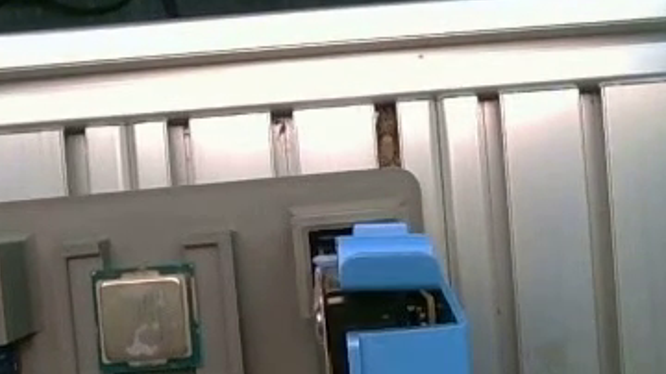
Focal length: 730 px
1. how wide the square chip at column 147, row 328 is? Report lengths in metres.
0.035m
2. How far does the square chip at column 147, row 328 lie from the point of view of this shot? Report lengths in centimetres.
26.2cm
